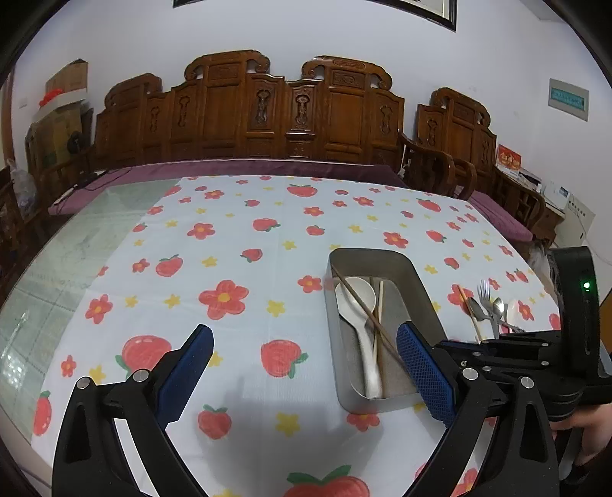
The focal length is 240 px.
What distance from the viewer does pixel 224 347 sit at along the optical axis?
0.813ft

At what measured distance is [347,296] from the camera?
298 millimetres

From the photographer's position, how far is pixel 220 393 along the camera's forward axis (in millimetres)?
204

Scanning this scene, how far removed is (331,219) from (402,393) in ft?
1.197

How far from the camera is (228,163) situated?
109.9 centimetres

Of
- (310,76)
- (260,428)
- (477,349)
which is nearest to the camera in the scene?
(477,349)

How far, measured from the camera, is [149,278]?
1.033 feet

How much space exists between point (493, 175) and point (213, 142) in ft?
6.170

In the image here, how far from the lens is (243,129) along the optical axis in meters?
1.138

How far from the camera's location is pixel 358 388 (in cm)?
22.2

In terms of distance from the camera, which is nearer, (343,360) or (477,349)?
(477,349)

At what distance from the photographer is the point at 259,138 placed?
1.167 metres

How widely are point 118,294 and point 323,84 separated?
1344 mm

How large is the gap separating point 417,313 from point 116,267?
1.628 feet

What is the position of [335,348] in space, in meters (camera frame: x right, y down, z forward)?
(0.032, 0.095, 0.240)

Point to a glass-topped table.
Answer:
(69, 260)

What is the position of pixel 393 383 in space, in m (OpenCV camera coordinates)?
(0.099, 0.139, 0.226)

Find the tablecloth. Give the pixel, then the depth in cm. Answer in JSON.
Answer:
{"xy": [237, 267], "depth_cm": 35.5}

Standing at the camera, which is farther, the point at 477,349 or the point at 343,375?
the point at 343,375
